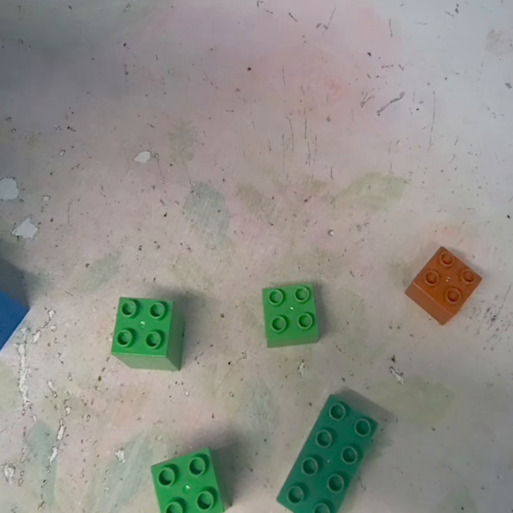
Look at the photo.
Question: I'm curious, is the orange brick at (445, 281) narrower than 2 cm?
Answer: No.

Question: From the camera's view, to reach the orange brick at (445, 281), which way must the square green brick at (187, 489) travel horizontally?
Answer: right

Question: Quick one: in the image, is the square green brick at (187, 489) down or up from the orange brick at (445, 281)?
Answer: down

